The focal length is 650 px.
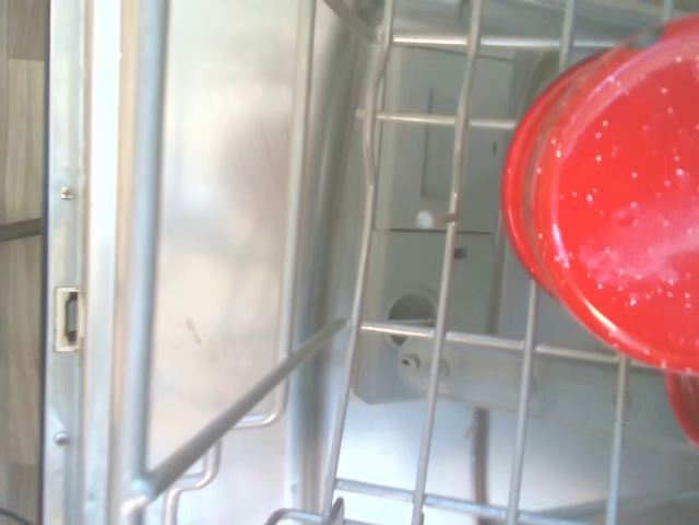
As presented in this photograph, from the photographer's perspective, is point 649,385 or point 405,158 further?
point 405,158

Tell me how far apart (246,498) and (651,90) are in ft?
0.984

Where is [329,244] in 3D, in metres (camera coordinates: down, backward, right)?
(-0.012, -0.350, -0.016)

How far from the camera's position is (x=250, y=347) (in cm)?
35.1

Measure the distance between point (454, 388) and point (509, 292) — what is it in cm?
12.8

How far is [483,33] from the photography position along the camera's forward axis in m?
0.378

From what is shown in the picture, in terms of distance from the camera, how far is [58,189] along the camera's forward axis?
321 mm

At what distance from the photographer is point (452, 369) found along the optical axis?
0.279 meters

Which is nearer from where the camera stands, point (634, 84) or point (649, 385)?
point (634, 84)

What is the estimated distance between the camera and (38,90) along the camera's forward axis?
809mm

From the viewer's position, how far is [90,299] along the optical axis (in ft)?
1.024

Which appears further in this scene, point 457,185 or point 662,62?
point 457,185

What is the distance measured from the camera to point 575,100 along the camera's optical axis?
0.144m

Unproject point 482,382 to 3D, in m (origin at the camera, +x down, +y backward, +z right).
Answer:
(0.049, -0.276, 0.052)

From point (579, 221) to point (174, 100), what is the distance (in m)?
0.238

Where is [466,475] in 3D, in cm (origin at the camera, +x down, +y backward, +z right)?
(12.8, -40.3, 6.6)

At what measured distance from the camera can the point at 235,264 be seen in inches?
13.47

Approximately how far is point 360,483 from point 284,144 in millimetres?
174

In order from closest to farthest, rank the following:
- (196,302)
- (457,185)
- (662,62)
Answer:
(662,62) → (457,185) → (196,302)

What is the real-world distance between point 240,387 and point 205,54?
17.3 centimetres

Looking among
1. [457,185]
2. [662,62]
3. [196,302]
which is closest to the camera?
[662,62]

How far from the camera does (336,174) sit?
34.7 centimetres

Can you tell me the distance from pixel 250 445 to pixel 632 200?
0.265 metres
